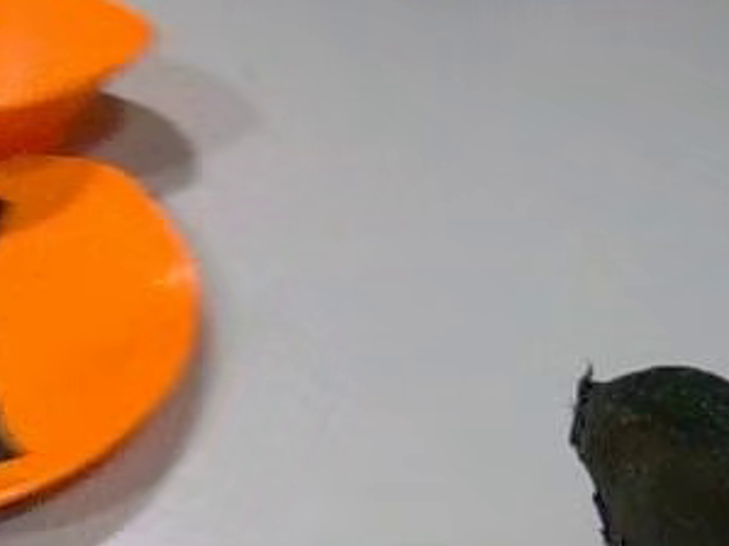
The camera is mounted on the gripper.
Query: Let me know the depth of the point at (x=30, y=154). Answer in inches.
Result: 17.0 inches.
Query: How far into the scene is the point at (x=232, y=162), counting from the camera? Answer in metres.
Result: 0.472 metres.
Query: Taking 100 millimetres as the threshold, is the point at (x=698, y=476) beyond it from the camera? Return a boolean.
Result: False
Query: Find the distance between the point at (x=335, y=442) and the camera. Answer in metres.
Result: 0.308 metres.
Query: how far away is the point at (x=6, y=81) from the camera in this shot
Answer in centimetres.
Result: 51.4 centimetres.
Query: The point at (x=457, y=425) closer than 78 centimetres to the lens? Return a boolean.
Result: True
